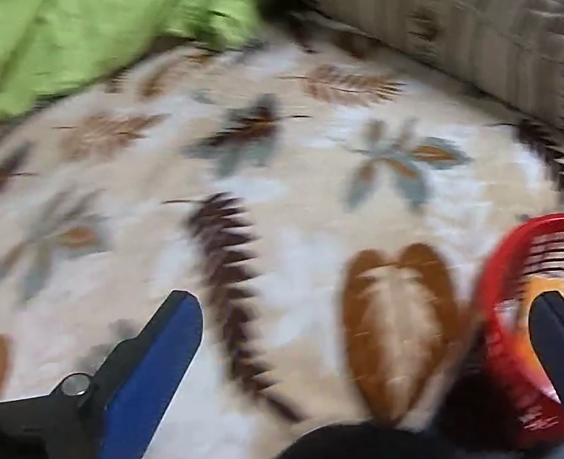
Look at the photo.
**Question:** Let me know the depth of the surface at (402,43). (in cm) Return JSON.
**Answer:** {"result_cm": 59.9}

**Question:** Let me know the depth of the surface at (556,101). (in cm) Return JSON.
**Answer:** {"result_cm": 39.7}

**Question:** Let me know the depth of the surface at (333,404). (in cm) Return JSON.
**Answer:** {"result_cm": 26.0}

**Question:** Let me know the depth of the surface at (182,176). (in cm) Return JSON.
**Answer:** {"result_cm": 43.8}

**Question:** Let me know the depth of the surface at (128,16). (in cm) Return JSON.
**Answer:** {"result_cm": 63.3}

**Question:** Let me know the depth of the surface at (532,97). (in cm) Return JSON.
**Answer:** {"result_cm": 42.7}

